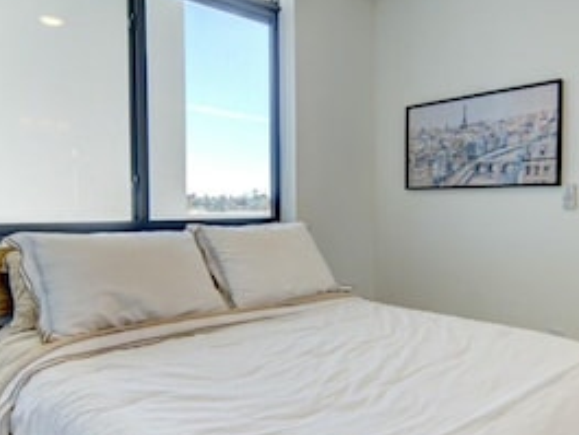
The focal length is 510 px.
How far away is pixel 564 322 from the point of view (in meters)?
2.69

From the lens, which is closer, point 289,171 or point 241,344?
point 241,344

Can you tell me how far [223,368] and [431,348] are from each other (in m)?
0.69

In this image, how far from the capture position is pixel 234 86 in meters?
3.19

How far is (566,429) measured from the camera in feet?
3.73

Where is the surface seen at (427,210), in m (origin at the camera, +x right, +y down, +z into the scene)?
(0.96, -0.05, 3.41)

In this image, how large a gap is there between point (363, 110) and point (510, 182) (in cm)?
123

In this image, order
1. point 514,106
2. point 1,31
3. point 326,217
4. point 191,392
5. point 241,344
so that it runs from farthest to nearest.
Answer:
point 326,217 > point 514,106 > point 1,31 > point 241,344 > point 191,392

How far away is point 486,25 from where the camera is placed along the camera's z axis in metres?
2.98

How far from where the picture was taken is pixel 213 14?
121 inches

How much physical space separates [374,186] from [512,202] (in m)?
1.10

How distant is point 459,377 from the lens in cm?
144

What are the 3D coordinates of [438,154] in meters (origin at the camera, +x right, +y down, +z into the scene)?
(1.00, -0.42, 3.28)

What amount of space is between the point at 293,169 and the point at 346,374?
1.94m

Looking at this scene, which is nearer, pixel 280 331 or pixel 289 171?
pixel 280 331

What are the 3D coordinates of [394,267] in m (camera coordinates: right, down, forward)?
(0.78, 0.35, 3.65)

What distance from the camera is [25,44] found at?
7.93 ft

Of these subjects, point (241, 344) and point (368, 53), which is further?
point (368, 53)

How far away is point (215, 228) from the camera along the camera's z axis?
2.55 m

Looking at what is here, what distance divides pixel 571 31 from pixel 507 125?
592mm

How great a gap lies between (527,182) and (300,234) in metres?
1.33

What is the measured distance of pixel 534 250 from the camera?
2.81 m

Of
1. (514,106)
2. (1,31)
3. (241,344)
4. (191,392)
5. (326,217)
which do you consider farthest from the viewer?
(326,217)
